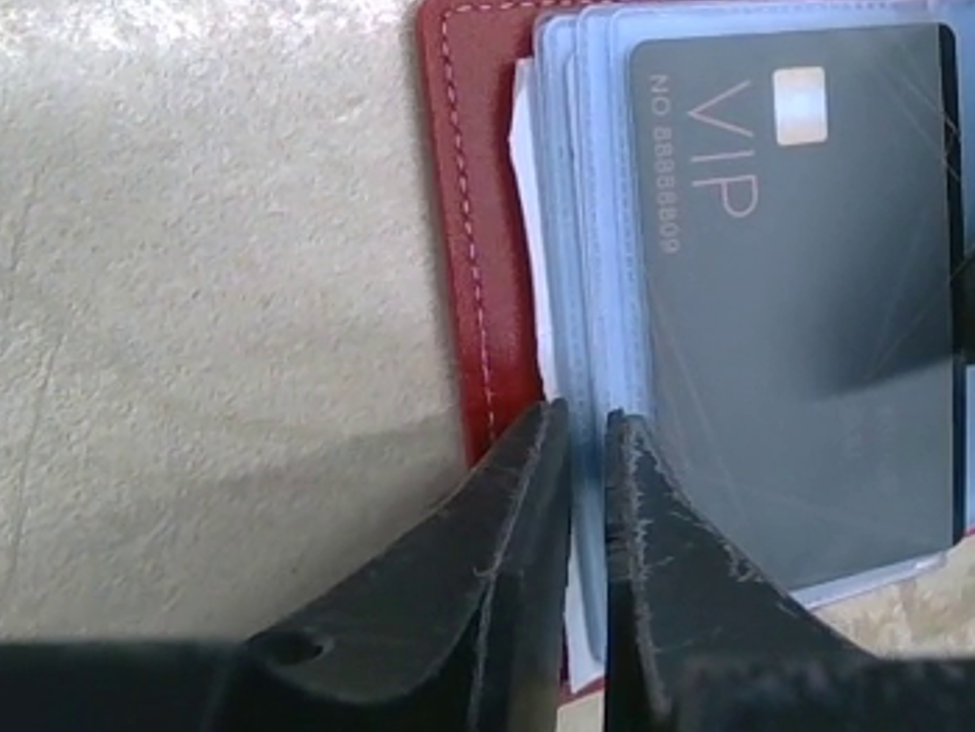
Prompt: What does the silver-grey VIP card measure lengthwise? Round it. Spell it out.
Response: Nine centimetres

Prompt: Give me the depth of the silver-grey VIP card. Round it. Spell it out.
Response: Sixteen centimetres

